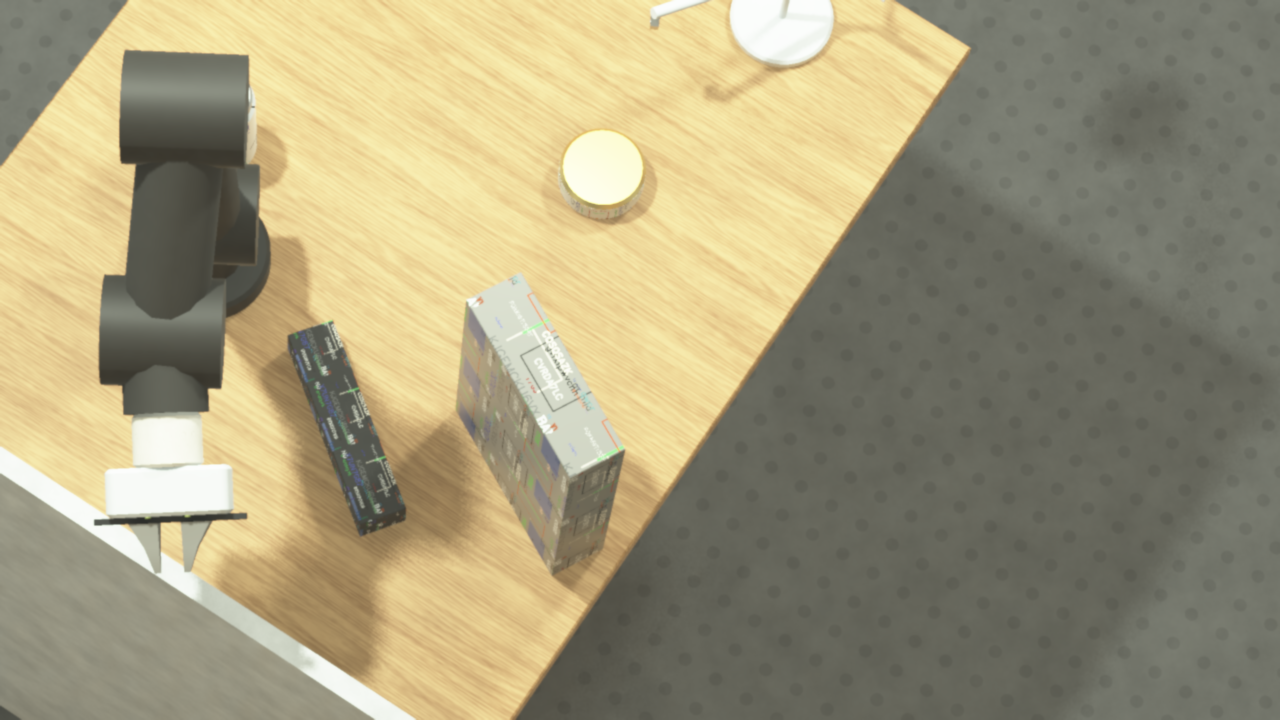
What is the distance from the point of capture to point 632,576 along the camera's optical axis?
196.28 inches

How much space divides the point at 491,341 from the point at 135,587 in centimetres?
42.7

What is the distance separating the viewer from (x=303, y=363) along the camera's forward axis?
4.055m

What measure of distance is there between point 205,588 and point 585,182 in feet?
1.957

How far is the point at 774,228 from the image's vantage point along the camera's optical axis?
13.709 feet

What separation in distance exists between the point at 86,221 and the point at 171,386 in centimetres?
55.3

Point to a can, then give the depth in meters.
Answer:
(601, 173), 4.146 meters

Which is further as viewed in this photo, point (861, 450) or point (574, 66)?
point (861, 450)

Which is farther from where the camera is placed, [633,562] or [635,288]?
[633,562]

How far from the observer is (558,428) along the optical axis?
376.1 cm

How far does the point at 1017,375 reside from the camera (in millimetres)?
5099

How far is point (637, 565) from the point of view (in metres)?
4.990

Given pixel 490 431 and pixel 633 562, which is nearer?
pixel 490 431

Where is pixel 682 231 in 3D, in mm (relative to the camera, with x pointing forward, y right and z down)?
(4171, 42, -126)

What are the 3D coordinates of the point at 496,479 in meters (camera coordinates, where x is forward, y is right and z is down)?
(4.071, -0.137, 0.114)

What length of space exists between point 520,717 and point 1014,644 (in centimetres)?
58.7

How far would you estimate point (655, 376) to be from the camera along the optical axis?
13.519ft

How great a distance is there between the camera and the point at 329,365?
13.309 feet
